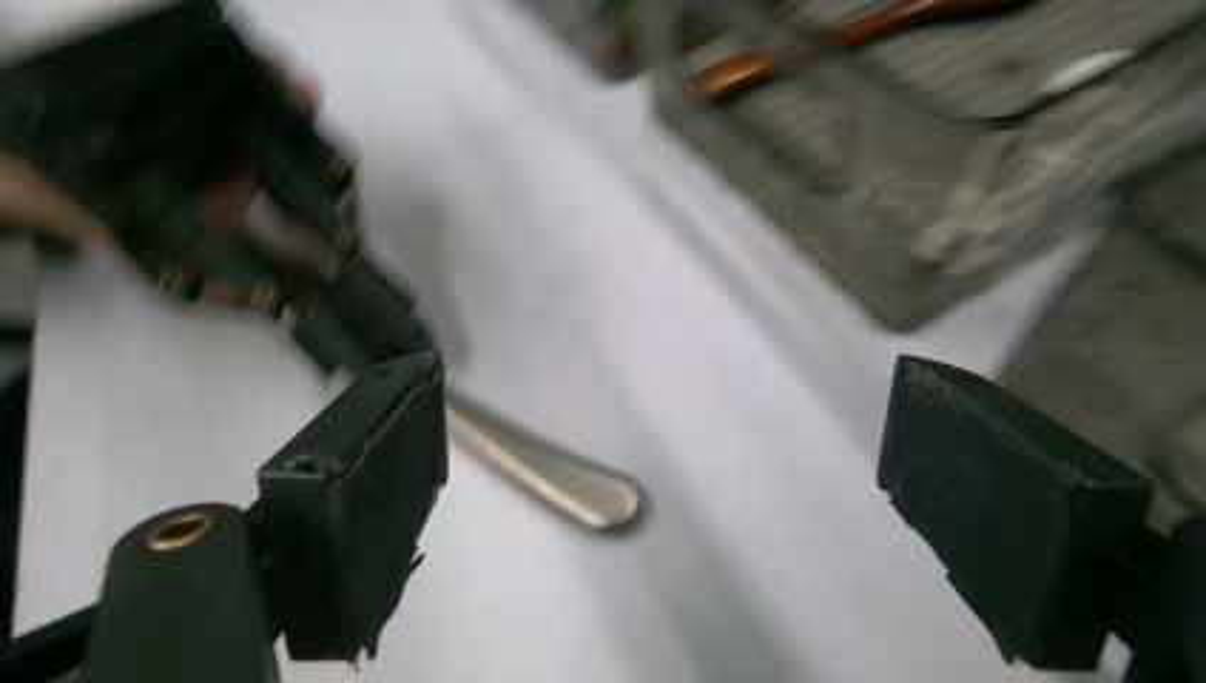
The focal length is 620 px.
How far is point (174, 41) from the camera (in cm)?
16.6
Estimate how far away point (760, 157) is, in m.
0.204
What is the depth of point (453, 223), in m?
0.251
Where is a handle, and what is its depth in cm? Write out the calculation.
Pixel: (556, 476)
Edges: (526, 487), (549, 441)
Apparent span = √((549 - 526)² + (487 - 441)²) = 51 px
Physical span ≈ 1.5 cm
Distance = focal length · physical span / apparent span = 620 · 1.5 / 51 = 18.2 cm
